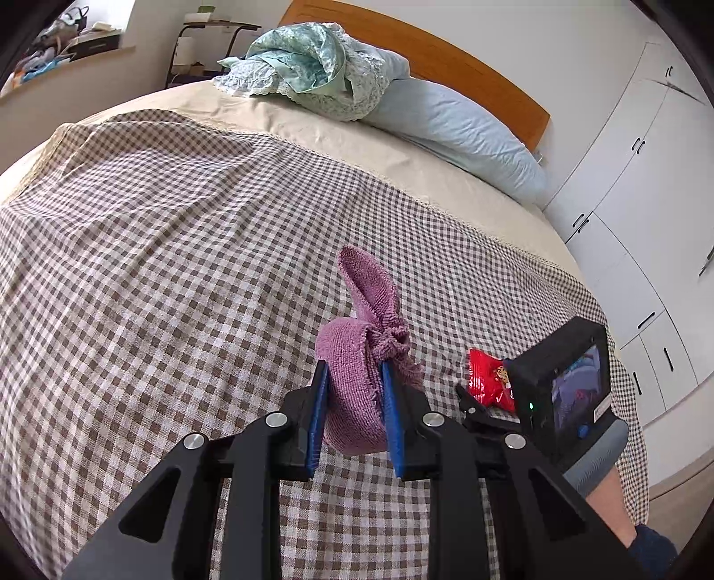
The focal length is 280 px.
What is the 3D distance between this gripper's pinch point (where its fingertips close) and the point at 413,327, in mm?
173

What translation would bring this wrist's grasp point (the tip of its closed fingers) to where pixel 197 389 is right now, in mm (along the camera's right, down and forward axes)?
(-101, 24, 21)

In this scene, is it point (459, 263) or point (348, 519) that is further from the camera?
point (459, 263)

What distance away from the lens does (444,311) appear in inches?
13.06

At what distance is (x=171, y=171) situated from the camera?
0.28 metres

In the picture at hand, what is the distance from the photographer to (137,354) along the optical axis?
5.59 inches

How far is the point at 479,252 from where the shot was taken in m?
0.45

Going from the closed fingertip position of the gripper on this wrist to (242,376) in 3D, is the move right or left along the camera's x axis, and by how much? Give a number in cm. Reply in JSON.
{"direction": "left", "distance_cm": 7.6}

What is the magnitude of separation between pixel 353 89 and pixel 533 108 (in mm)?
1395

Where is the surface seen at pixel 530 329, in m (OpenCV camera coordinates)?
(0.299, 0.049, 0.392)

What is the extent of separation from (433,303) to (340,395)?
0.839 ft

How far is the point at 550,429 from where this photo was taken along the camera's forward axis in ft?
0.39

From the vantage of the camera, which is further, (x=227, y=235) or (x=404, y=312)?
(x=404, y=312)

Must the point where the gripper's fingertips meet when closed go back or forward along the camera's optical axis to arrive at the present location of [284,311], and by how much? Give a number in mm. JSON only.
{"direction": "forward", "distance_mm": 94}

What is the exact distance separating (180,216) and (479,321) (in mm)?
385

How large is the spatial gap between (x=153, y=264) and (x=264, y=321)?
0.11 m

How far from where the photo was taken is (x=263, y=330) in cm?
20.1

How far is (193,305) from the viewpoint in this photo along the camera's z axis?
0.18 m

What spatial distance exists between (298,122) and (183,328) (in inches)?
26.48

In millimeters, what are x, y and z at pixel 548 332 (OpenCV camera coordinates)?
(368, 62, 421)

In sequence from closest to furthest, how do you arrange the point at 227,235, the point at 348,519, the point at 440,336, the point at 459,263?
the point at 348,519 < the point at 227,235 < the point at 440,336 < the point at 459,263

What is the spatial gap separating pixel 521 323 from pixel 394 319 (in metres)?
0.37

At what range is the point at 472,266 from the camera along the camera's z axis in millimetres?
438

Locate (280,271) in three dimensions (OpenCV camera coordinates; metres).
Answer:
(-0.067, -0.026, 0.246)

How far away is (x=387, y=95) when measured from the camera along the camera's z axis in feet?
2.54

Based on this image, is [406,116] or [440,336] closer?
[440,336]

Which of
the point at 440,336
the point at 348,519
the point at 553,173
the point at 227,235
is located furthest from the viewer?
the point at 553,173
